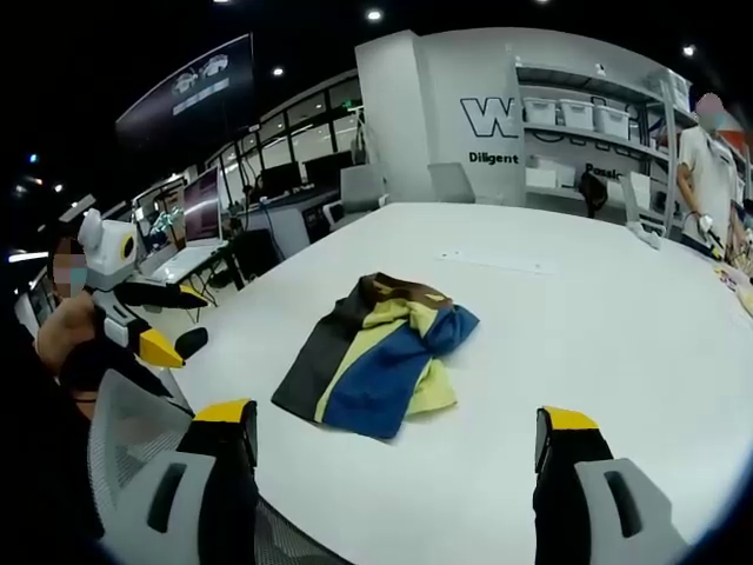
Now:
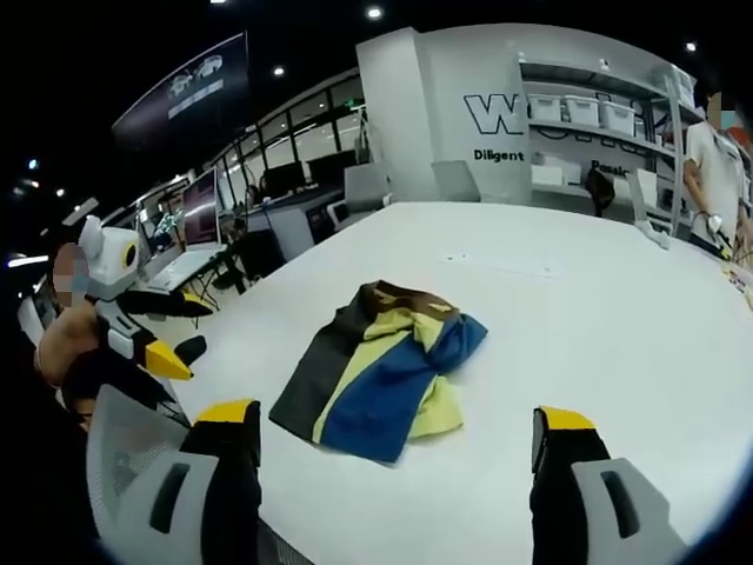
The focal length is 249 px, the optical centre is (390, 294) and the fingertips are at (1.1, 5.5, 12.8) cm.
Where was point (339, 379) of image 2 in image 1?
[339, 363]
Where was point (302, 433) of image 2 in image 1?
[304, 414]
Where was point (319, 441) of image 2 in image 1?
[321, 421]
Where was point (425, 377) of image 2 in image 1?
[420, 359]
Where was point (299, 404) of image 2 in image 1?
[301, 387]
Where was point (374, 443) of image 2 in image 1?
[374, 421]
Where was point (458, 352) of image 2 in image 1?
[451, 338]
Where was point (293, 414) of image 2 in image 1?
[295, 397]
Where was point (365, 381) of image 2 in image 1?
[364, 364]
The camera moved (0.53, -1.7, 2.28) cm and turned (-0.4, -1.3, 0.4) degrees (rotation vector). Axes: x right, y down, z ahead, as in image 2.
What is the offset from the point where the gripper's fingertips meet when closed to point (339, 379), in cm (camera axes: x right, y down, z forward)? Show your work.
Same point in image 1: (339, 363)
Lens distortion: too large to triangulate
Estimated depth ≈ 31.1 cm
Right of the camera ≈ -6.7 cm
Down from the camera ≈ 11.3 cm
Offset = (right, down, depth) - fingertips = (-6.7, 11.3, 31.1) - (1.1, 5.5, 12.8) = (-7.8, 5.8, 18.3) cm
Between the fingers? no
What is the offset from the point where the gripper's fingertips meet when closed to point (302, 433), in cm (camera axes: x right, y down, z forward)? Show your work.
Same point in image 1: (304, 414)
Lens distortion: too large to triangulate
Estimated depth ≈ 24.7 cm
Right of the camera ≈ -10.3 cm
Down from the camera ≈ 16.5 cm
Offset = (right, down, depth) - fingertips = (-10.3, 16.5, 24.7) - (1.1, 5.5, 12.8) = (-11.4, 11.0, 11.9) cm
Between the fingers? no
